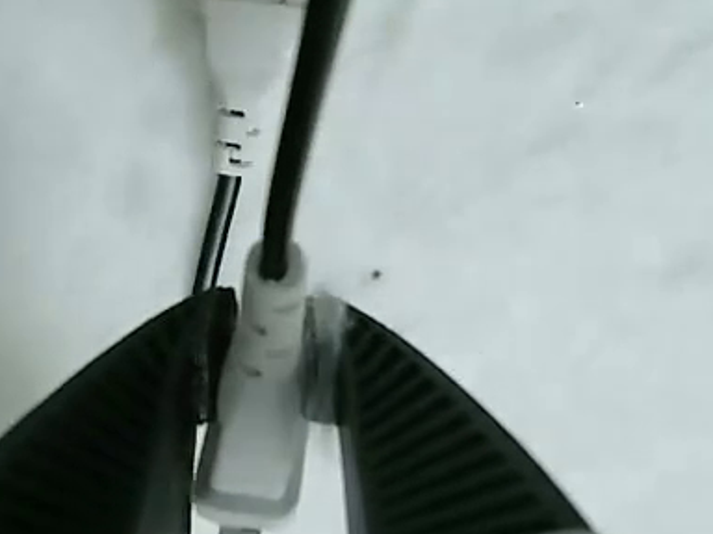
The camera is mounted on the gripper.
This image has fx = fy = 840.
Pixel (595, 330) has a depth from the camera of 0.218 m.
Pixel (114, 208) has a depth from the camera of 0.187 m.
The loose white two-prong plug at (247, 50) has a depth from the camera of 0.177 m.
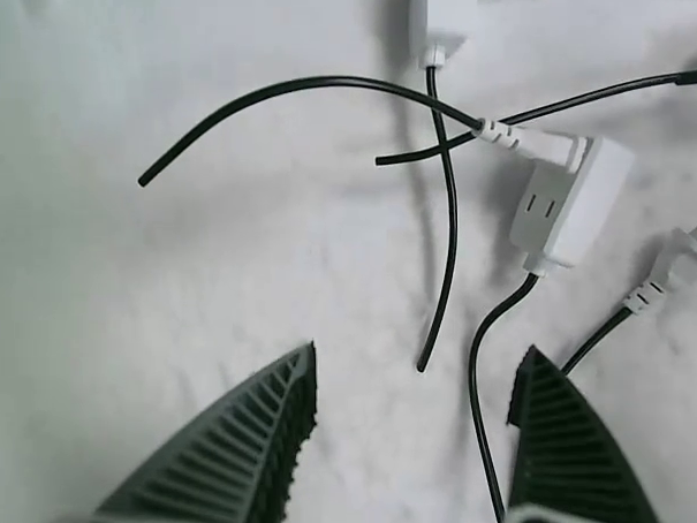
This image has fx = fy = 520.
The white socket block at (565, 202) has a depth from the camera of 0.194 m.
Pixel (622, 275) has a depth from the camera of 0.210 m.
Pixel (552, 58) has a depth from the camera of 0.190 m.
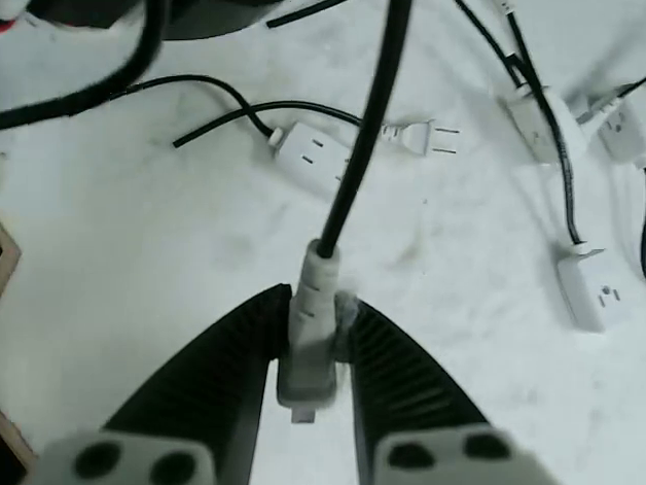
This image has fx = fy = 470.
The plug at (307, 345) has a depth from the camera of 0.121 m.
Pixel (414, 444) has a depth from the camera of 0.079 m.
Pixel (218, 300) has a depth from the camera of 0.260 m.
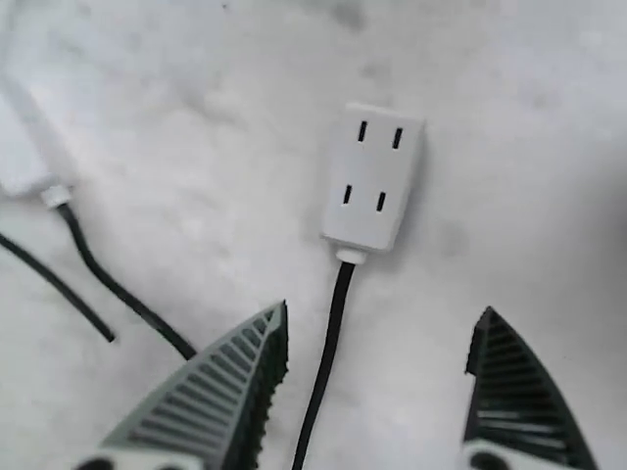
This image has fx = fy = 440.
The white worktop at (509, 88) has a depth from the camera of 0.149 m.
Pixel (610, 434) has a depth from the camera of 0.174 m.
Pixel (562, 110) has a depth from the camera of 0.148 m.
